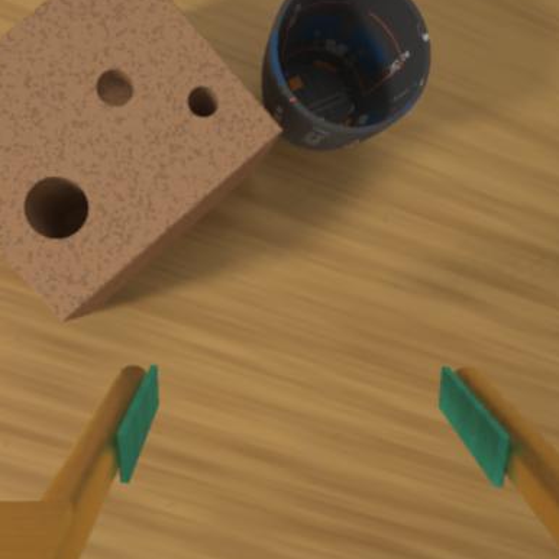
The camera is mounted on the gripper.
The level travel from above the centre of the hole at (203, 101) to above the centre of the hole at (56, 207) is 1.9 in.
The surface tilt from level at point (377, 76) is 79°.
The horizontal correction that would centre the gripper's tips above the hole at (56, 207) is 2.9 in.
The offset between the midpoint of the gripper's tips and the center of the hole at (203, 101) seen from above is 3.0 in.
